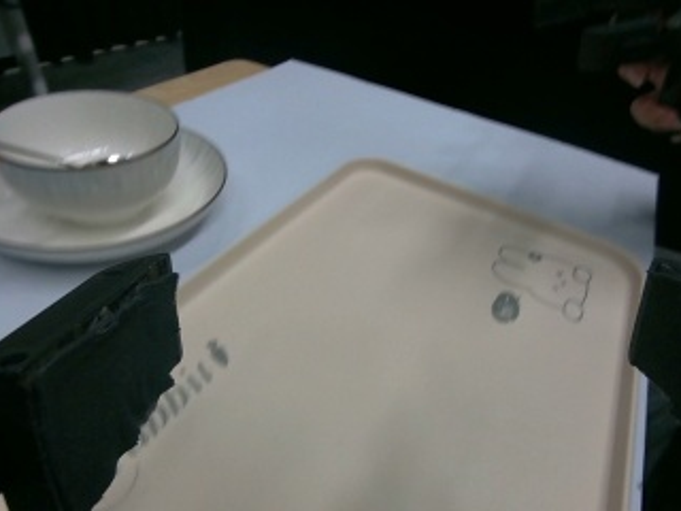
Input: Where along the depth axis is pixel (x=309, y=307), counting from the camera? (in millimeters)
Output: 301 millimeters
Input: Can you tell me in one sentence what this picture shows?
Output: A cream tray with a cartoon drawing and lettering sits on a white-covered table beside a bowl on a plate, with dark gripper jaws at the edges of the view.
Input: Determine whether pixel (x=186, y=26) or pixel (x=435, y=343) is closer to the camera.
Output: pixel (x=435, y=343)
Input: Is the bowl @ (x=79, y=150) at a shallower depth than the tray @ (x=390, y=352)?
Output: no
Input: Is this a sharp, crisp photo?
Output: No, it looks soft and somewhat blurry.
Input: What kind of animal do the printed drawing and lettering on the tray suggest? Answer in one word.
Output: Rabbit
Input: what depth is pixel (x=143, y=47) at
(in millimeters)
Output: 2406 millimeters
